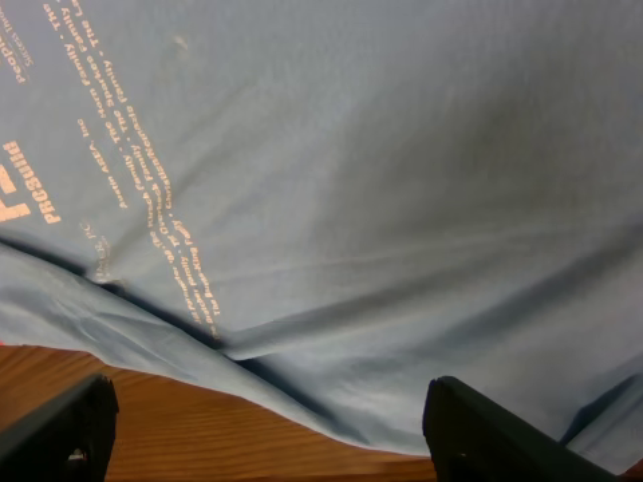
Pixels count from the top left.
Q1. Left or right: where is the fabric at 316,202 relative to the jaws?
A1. right

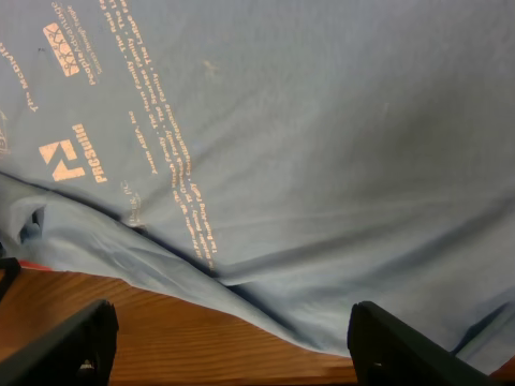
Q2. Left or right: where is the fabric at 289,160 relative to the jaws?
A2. right

